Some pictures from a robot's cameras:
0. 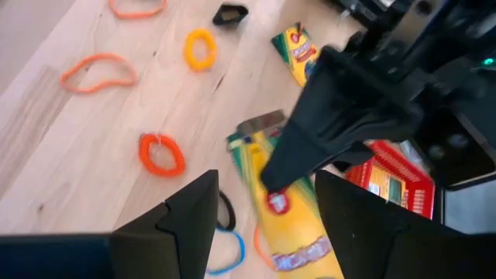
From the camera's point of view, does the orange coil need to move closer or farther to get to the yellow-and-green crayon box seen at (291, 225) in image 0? closer
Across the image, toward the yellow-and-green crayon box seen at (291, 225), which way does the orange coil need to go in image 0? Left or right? right
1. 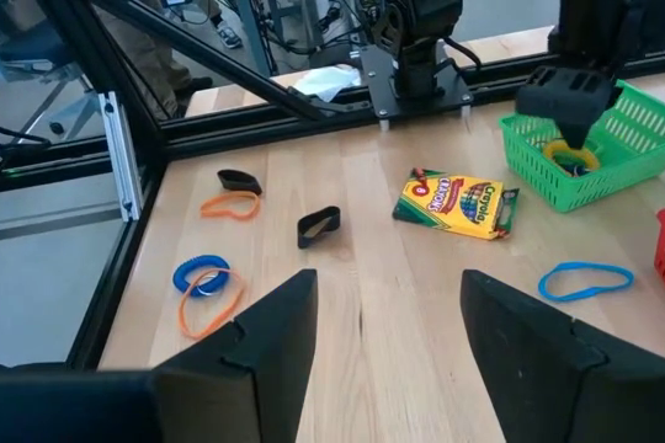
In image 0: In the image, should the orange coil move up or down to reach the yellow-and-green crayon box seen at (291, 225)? down
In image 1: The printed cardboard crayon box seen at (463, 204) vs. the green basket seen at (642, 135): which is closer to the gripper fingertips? printed cardboard crayon box
